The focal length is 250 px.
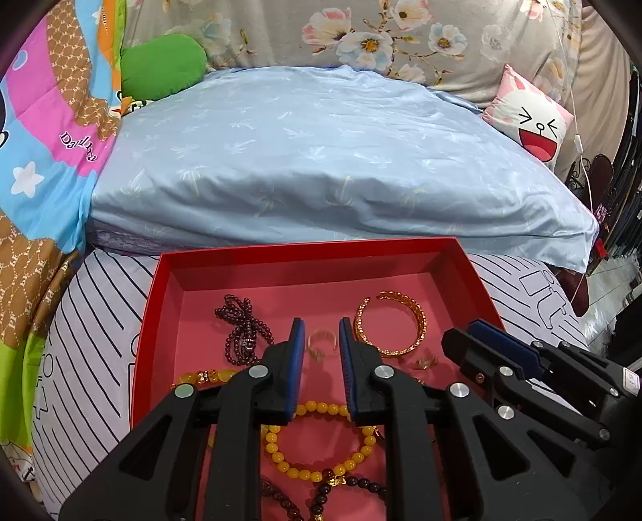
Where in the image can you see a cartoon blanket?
(44,140)

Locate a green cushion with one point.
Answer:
(163, 64)

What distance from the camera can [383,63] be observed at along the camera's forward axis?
734 mm

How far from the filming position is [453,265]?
194 mm

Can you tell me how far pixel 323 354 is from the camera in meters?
0.169

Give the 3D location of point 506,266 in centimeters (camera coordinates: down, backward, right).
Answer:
(0.7, -24.3, 23.0)

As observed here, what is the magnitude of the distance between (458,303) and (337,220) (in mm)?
169

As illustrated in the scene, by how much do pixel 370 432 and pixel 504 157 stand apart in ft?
2.102

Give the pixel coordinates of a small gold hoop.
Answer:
(320, 342)

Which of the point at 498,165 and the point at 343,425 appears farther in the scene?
the point at 498,165

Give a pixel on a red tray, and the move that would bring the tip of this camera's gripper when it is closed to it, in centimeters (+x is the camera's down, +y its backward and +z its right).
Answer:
(309, 257), offset (-3.7, -5.0, -0.8)

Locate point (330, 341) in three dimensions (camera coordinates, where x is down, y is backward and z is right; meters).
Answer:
(0.060, -0.176, 0.007)

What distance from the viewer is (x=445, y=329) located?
0.186 metres

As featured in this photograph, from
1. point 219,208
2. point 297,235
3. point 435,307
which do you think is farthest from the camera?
point 297,235

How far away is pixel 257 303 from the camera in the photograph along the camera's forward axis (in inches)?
7.42

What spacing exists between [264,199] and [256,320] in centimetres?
14.8

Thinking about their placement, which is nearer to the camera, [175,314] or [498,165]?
[175,314]

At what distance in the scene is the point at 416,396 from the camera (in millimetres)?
63

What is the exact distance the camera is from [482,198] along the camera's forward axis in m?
0.297

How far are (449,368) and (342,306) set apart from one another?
10.2 centimetres

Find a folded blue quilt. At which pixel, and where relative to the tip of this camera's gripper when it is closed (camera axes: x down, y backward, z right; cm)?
(321,160), offset (-15.4, -14.8, 0.1)

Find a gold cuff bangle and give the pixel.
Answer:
(395, 329)

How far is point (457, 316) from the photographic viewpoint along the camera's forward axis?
0.614 feet
